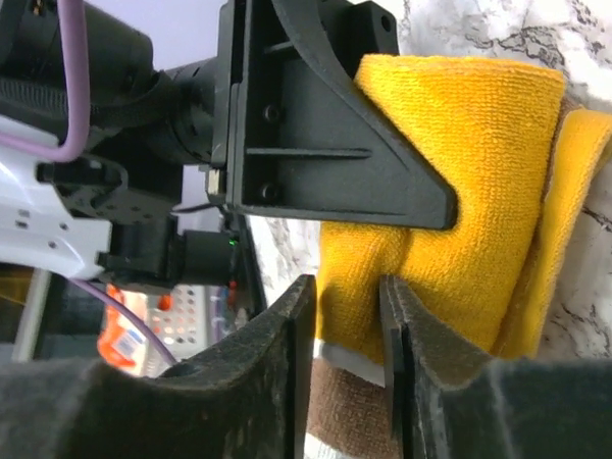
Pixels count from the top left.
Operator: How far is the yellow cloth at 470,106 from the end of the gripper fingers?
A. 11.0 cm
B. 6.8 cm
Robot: B
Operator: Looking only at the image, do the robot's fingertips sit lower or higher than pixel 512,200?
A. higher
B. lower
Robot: B
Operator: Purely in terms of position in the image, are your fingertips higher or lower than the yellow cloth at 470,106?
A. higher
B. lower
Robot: B
